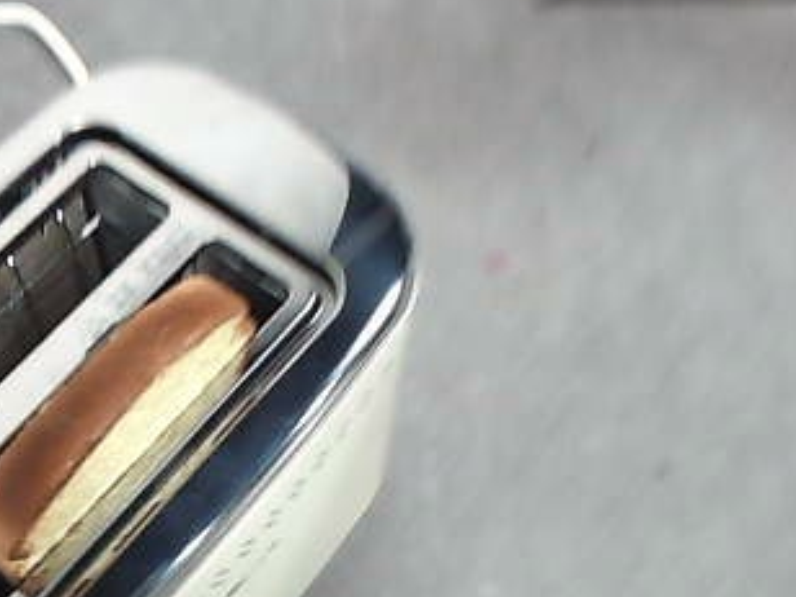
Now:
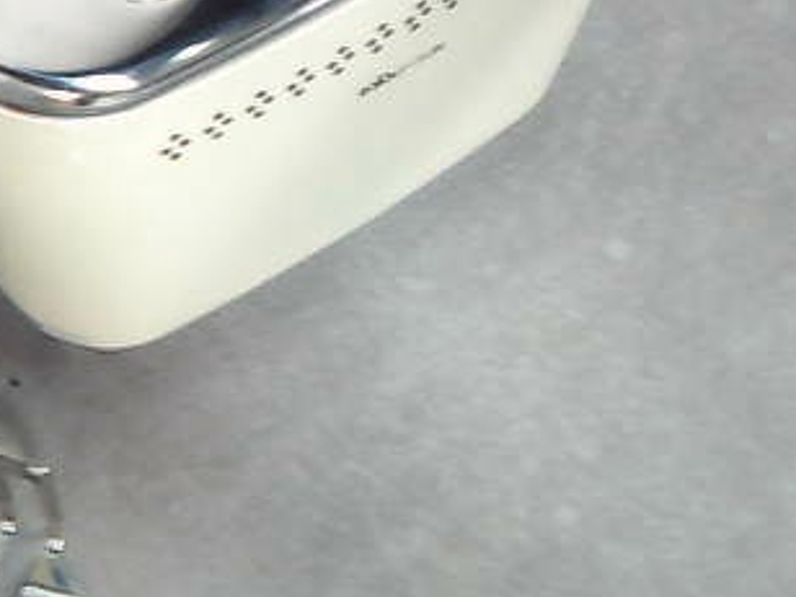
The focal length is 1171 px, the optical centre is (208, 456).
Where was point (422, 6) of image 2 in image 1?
[248, 541]
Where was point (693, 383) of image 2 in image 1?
out of view
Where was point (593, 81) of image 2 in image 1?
[420, 443]
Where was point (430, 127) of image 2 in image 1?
[290, 572]
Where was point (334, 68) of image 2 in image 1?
out of view
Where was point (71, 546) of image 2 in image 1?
out of view
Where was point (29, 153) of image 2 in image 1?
out of view
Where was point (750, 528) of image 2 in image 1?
out of view
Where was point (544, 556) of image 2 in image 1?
out of view
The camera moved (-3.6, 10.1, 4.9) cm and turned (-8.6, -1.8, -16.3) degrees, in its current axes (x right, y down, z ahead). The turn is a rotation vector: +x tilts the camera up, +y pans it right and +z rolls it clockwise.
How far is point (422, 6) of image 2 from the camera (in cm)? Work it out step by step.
In image 1: (248, 541)
Lens distortion: small
Corrected for the turn = (248, 541) rotated by (8.6, 1.8, 16.3) degrees = (284, 380)
Parallax in y = 380 - 6 = 374 px
Pixels from centre = 380 - 456 = -76 px
Depth = (focal length * move down - pixels from centre * move ahead) / parallax = (1171 * 10.1 - (-76) * 4.9) / 374 = (11827.1 - (-372.4)) / 374 = 12199.5 / 374 = 32.6 cm
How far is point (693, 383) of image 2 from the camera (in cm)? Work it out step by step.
In image 1: out of view, so can't triangulate
Estimated depth ≈ 45.8 cm
